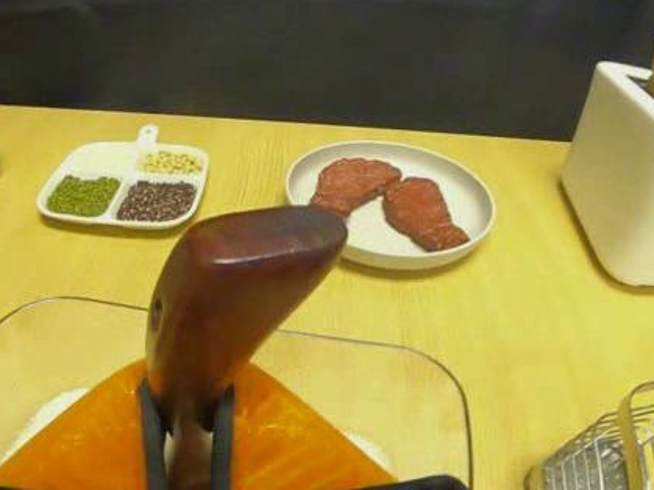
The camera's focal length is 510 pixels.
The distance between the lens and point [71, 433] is 10 cm.
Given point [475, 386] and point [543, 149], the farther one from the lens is point [543, 149].
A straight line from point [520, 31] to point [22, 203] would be 73 cm long.
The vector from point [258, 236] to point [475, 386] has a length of 29 cm.
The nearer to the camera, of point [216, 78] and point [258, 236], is point [258, 236].
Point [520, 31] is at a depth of 67 cm.
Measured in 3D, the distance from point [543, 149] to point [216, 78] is 49 cm.
